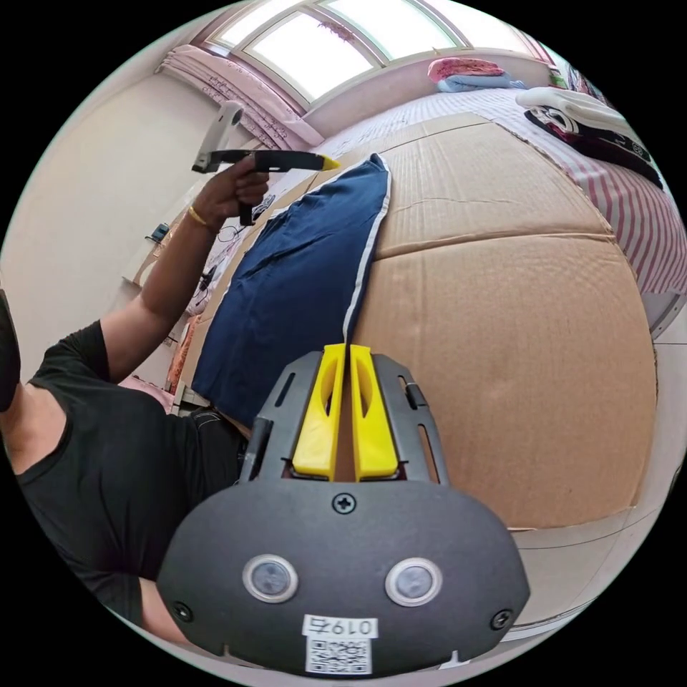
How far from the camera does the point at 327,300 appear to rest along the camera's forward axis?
1.111 feet

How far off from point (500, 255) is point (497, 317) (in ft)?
0.311

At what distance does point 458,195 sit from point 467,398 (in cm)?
35.2

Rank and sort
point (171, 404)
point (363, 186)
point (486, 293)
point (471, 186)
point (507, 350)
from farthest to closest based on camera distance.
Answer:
point (171, 404)
point (363, 186)
point (471, 186)
point (486, 293)
point (507, 350)

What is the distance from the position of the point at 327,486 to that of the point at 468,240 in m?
0.323

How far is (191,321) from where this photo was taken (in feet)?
4.650

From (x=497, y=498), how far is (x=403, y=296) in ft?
0.856

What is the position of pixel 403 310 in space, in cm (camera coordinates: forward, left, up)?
(25.7, -7.8, 5.1)

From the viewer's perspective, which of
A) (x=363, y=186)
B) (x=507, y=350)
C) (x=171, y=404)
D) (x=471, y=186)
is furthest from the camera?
(x=171, y=404)

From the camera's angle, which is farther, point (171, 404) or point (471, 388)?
point (171, 404)

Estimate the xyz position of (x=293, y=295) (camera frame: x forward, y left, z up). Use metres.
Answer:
(0.417, 0.111, 0.117)

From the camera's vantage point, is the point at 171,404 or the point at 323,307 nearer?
the point at 323,307

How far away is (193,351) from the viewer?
88.8 cm

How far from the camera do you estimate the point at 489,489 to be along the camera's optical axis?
0.429 ft

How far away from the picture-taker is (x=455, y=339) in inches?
8.04

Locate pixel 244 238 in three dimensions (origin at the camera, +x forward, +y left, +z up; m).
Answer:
(1.247, 0.746, 0.818)

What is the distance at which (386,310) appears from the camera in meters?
0.272

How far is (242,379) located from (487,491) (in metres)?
0.482

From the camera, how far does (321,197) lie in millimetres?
586

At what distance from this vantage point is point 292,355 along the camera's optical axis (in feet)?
1.138

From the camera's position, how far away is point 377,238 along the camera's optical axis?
338 mm

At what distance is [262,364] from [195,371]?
0.554 metres

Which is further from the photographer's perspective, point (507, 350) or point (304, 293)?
point (304, 293)
